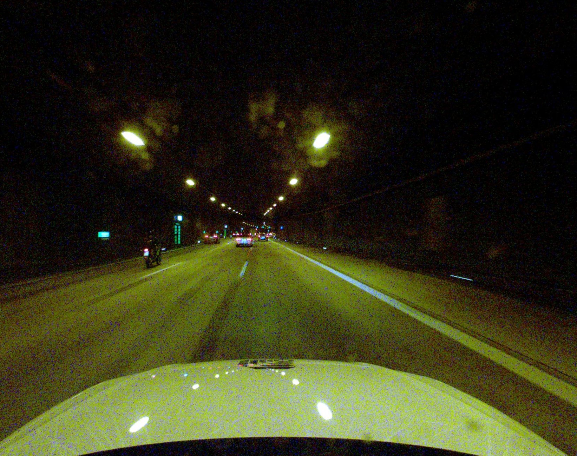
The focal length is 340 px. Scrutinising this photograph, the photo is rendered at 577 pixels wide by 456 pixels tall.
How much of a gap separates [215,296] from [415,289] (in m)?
5.26

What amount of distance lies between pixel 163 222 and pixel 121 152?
15.9 m

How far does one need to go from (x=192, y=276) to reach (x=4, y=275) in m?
6.64

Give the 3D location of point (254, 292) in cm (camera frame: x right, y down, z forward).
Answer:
(-90, 163, 869)

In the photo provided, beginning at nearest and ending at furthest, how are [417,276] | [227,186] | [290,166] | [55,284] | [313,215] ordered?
[55,284], [417,276], [290,166], [227,186], [313,215]

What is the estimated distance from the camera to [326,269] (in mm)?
14527

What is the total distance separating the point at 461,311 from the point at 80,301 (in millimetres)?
8190

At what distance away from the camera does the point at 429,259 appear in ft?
45.7

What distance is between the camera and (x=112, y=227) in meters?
20.9

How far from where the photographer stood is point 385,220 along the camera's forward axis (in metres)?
18.7

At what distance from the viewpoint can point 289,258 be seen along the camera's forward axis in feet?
66.6

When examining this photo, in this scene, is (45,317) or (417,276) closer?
(45,317)

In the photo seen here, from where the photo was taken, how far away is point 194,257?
2155 centimetres

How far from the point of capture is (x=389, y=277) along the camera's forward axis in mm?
11719

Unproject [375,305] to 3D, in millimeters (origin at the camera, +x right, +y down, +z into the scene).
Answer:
(1782, 1586, 7238)

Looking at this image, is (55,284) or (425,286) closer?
(425,286)

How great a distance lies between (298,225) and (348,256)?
3511 cm

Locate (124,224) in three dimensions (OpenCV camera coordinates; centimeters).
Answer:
(-1144, -29, 2282)

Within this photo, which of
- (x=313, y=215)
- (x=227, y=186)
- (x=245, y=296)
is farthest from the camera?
(x=313, y=215)

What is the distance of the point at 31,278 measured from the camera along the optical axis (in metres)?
11.7

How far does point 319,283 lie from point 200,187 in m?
18.1

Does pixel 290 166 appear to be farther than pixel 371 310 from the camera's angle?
Yes

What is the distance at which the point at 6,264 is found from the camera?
11.8m
